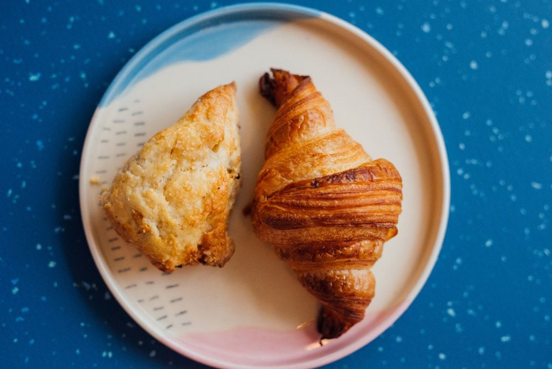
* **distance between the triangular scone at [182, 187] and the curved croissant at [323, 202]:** 7.8 centimetres.
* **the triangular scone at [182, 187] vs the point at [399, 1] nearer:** The triangular scone at [182, 187].
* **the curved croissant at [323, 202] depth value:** 33.6 centimetres.
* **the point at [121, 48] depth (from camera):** 39.1 centimetres.
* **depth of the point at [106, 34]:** 39.2 centimetres.
